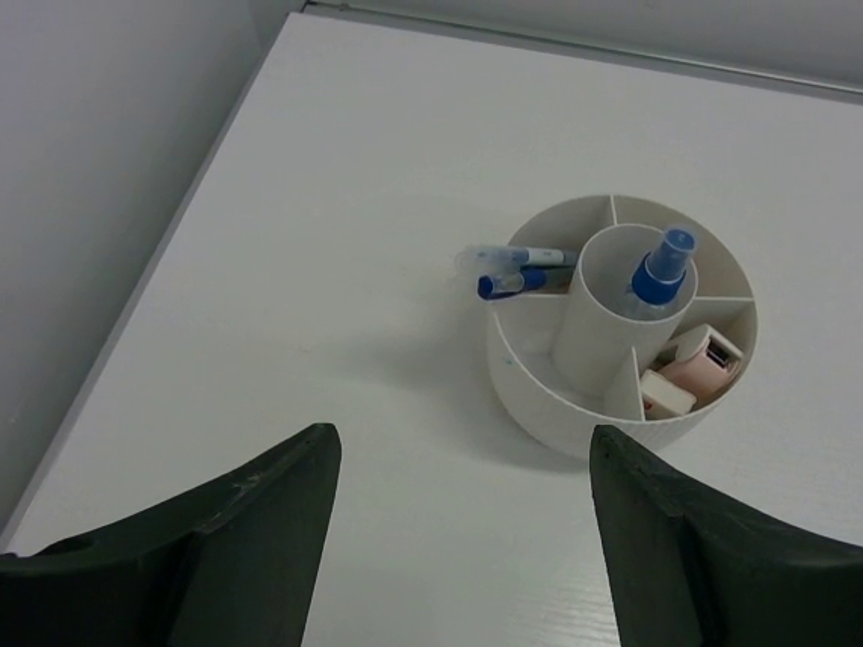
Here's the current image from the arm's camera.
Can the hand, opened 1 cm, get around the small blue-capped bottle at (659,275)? no
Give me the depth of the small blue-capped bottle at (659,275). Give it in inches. ~11 in
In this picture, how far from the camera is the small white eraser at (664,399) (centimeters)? ~31 cm
